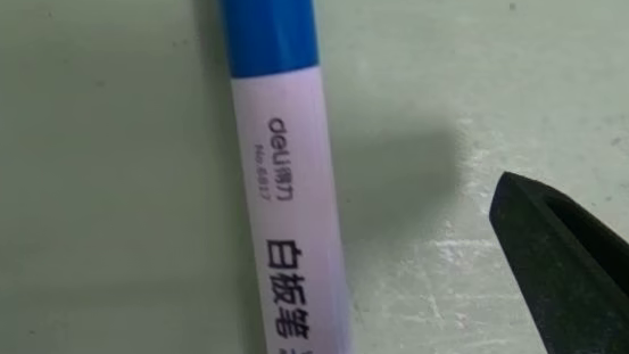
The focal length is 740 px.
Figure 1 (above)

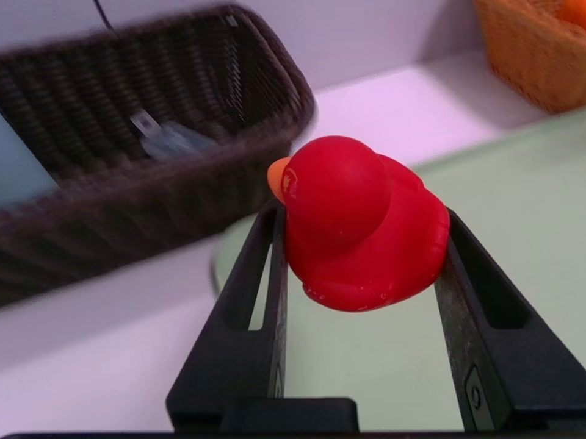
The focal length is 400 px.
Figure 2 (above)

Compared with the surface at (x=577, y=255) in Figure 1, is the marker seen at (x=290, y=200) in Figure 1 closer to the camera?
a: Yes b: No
b: No
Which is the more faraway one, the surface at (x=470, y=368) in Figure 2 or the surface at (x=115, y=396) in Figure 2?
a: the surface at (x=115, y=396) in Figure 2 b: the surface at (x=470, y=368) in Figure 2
a: the surface at (x=115, y=396) in Figure 2
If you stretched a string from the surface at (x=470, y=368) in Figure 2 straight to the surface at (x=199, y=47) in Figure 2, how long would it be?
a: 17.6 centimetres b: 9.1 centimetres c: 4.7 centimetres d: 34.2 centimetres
d: 34.2 centimetres
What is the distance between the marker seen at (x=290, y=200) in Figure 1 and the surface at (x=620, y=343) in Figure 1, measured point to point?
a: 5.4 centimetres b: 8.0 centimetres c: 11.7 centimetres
a: 5.4 centimetres
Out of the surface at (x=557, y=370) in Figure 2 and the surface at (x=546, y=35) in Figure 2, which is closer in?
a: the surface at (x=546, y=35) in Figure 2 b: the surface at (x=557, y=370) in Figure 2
b: the surface at (x=557, y=370) in Figure 2
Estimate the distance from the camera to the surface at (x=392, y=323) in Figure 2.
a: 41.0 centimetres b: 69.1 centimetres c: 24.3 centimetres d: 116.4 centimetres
c: 24.3 centimetres
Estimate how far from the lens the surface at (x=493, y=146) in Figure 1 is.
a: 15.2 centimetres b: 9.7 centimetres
a: 15.2 centimetres
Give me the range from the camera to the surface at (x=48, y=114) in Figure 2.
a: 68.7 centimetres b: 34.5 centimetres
b: 34.5 centimetres
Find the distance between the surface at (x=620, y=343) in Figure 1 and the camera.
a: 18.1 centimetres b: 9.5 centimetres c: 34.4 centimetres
b: 9.5 centimetres
